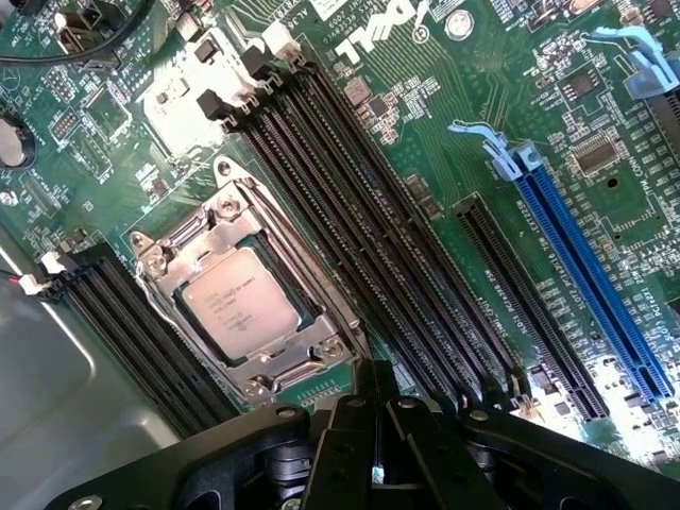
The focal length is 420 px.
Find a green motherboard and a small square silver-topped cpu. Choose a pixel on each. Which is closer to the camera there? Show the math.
Green motherboard: at (517, 66), depth ≈ 12.4 cm
Small square silver-topped cpu: at (237, 300), depth ≈ 16.9 cm
Depths: 12.4 < 16.9
Closer: green motherboard
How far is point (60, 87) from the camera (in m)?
0.167
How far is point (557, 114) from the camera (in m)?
0.126
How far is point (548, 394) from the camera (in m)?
0.154
